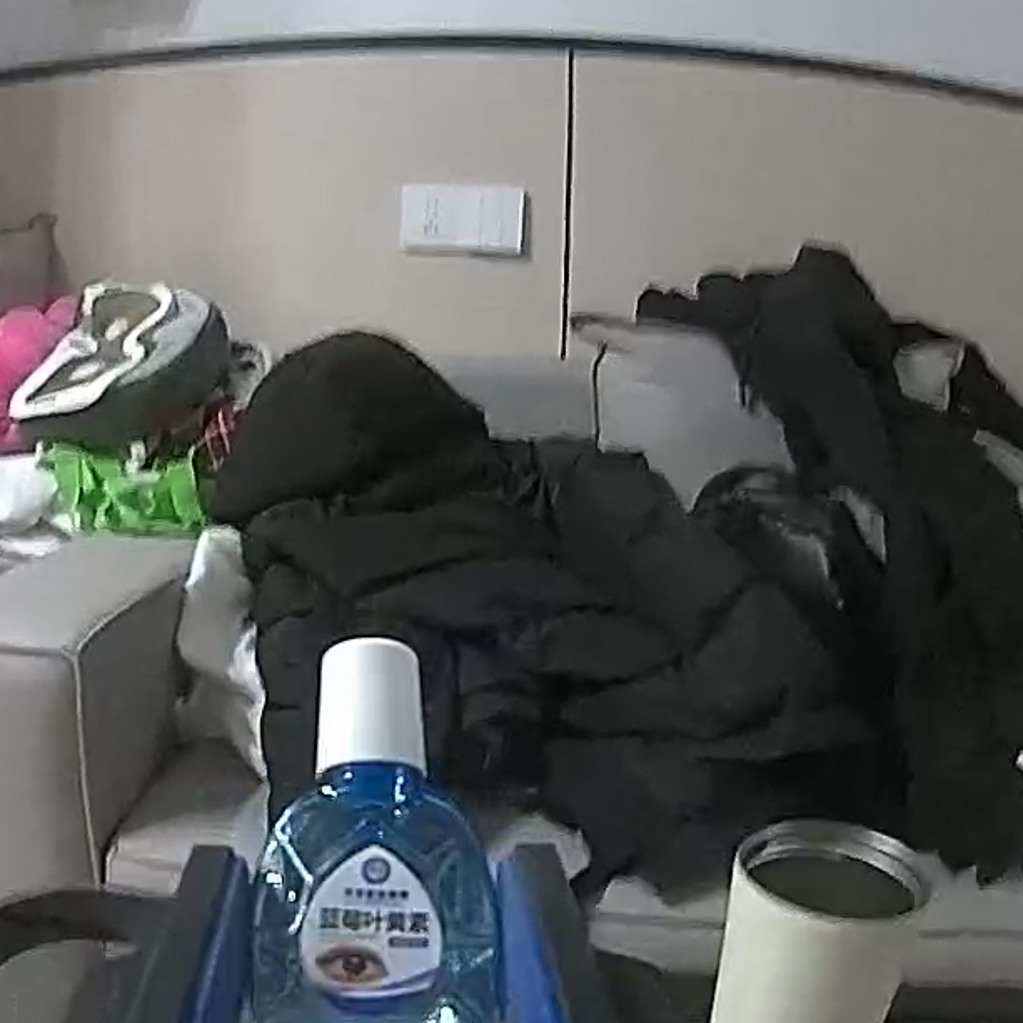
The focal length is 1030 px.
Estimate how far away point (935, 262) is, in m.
1.21
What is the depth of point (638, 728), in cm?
84.3
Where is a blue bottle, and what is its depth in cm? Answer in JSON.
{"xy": [377, 948], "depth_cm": 11.0}
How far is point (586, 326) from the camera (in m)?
1.12
